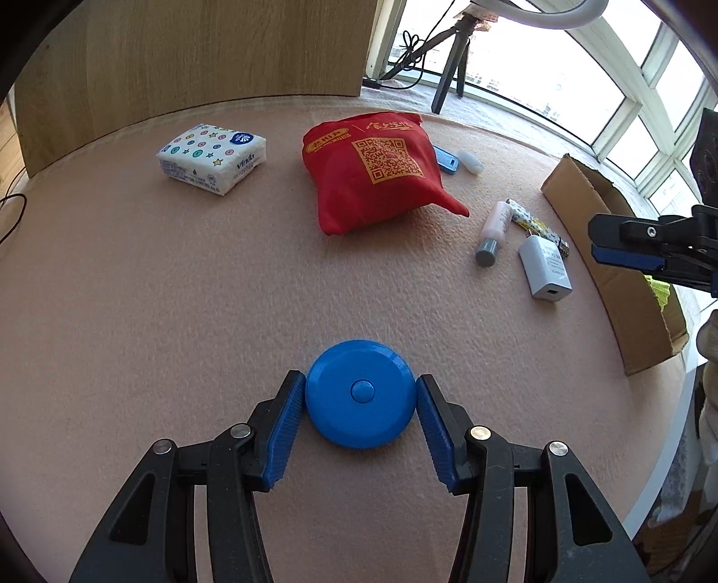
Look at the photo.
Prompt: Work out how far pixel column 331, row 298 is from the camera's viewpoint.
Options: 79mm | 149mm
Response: 149mm

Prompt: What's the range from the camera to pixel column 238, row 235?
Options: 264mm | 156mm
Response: 156mm

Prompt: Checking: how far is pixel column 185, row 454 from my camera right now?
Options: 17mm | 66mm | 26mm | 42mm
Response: 66mm

